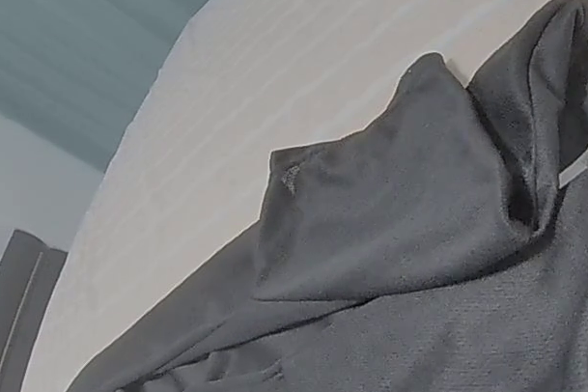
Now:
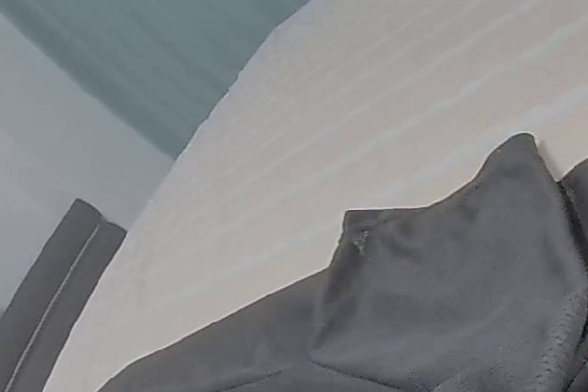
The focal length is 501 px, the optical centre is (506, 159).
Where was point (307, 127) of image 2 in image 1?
[231, 102]
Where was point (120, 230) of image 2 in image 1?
[62, 252]
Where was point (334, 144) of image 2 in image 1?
[259, 110]
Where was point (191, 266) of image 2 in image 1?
[137, 259]
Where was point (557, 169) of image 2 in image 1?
[464, 76]
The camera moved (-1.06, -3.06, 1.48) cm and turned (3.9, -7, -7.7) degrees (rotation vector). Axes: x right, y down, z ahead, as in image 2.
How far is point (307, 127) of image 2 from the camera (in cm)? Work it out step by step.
Same point in image 1: (231, 102)
Lens distortion: too large to triangulate
Estimated depth ≈ 59.4 cm
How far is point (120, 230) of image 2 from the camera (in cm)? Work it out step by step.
Same point in image 1: (62, 252)
Lens distortion: too large to triangulate
Estimated depth ≈ 204.4 cm
